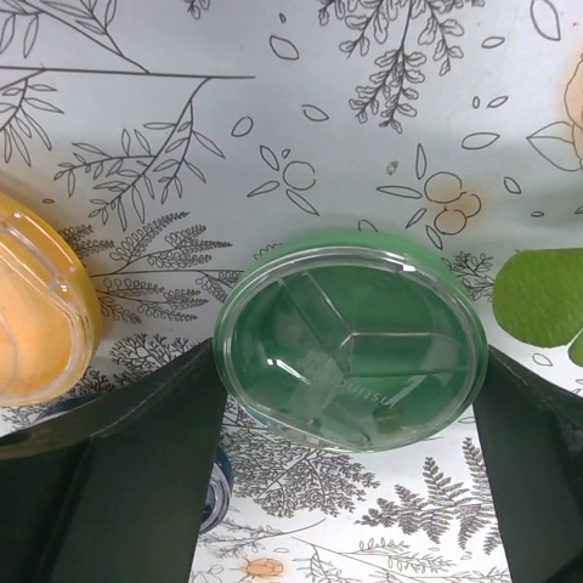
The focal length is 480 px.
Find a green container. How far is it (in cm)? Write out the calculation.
Pixel: (352, 349)
Opposite edges: (214, 341), (485, 341)
Apparent size = 485 - 214 = 271 px
Actual size: about 7.3 cm
Distance from the camera = focal length * actual size / apparent size = 480 * 7.3 / 271 = 12.9 cm
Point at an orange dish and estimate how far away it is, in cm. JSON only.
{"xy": [39, 324], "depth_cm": 13.8}
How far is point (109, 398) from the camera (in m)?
0.095
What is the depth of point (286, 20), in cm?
10.2
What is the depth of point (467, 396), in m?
0.136
